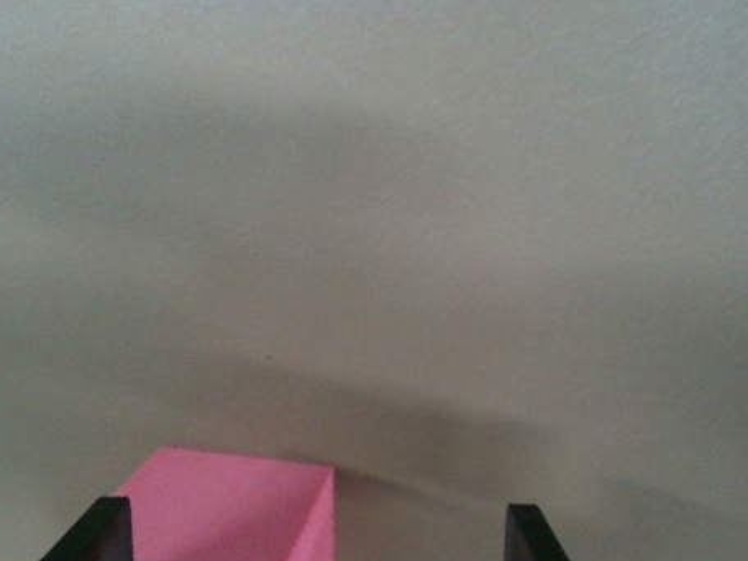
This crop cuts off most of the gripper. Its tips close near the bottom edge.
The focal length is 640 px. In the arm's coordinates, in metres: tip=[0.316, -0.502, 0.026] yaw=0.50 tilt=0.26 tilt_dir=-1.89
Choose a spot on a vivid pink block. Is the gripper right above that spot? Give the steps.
Vivid pink block: at (223, 548)
Where the gripper would land: (347, 466)
Error right in the image ≈ -0.024 m
Error up in the image ≈ -0.002 m
Image right, in the arm's axes = (cos(yaw), sin(yaw)) = (cos(0.50), sin(0.50)) = (0.878, 0.479)
Image up, in the arm's axes = (-sin(yaw), cos(yaw)) = (-0.479, 0.878)
Move = error right · image right + error up · image up = -0.024 · (0.878, 0.479) + (-0.002) · (-0.479, 0.878) = (-0.020, -0.013) m
Goal = tip + move = (0.316, -0.502) + (-0.020, -0.013) = (0.296, -0.515) m
Distance to move = √((-0.020)² + (-0.013)²) = 0.024 m
Lined up (within 0.02 m)? 0.024 ≥ 0.02, so no
